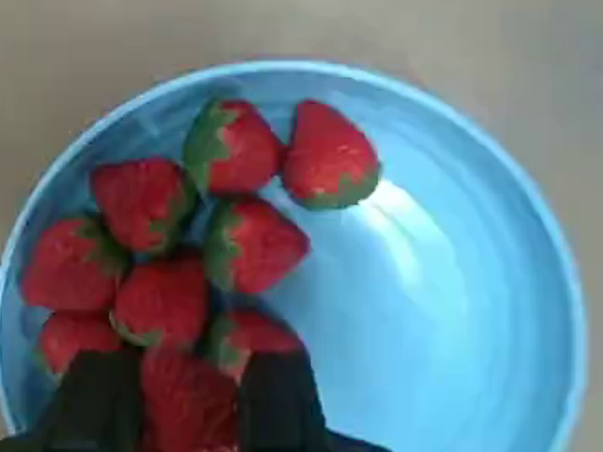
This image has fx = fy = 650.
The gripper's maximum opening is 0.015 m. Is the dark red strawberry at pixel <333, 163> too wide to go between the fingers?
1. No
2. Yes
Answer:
2. Yes
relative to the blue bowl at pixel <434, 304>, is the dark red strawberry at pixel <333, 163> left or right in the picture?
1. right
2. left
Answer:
2. left
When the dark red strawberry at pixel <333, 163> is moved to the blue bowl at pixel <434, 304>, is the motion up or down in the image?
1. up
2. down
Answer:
2. down
